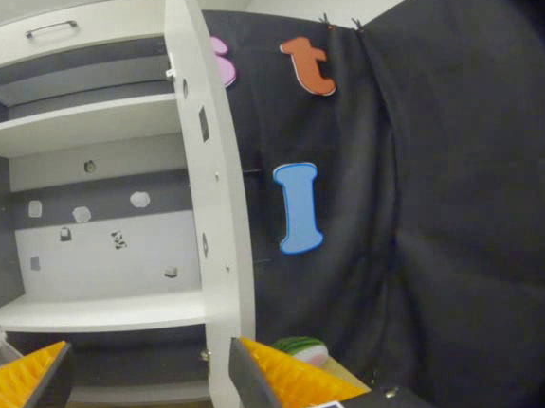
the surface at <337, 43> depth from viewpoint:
107.6 cm
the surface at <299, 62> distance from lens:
99.9 cm
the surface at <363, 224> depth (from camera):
106.6 cm
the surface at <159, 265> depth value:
74.8 cm
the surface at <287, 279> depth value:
98.7 cm
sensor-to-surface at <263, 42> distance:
95.4 cm
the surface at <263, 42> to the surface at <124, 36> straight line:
61.8 cm
